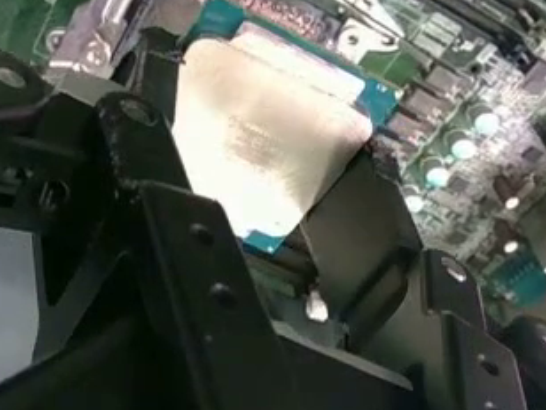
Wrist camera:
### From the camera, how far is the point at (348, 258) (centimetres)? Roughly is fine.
Approx. 14 cm

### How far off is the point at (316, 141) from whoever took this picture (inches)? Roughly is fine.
Approx. 6 in

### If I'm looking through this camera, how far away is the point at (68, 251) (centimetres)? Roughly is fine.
Approx. 10 cm

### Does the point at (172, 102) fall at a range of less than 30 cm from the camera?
Yes

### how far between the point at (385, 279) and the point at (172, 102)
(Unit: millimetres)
Approx. 49 mm

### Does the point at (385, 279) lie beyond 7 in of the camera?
No

